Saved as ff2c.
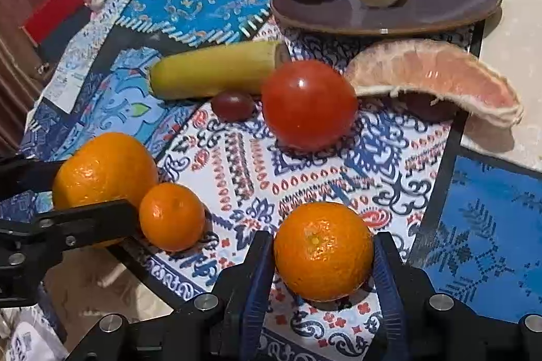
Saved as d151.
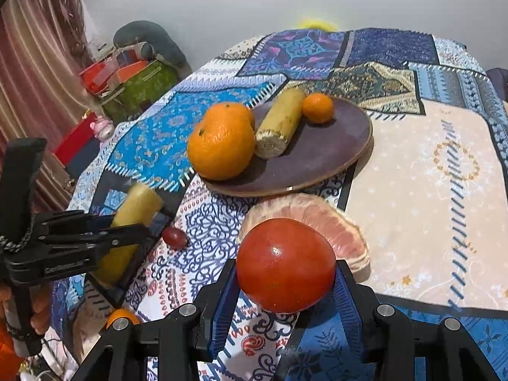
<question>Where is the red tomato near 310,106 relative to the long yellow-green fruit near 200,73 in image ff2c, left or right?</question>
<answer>right</answer>
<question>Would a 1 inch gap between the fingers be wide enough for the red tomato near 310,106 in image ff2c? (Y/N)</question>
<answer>N</answer>
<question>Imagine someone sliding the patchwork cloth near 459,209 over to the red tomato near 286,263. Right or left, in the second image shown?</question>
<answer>left</answer>
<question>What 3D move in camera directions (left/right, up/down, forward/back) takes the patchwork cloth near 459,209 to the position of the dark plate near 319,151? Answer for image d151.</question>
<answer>left by 4.5 inches; up by 2.3 inches; forward by 2.7 inches</answer>
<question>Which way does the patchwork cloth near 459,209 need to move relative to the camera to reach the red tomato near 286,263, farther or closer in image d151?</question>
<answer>closer</answer>
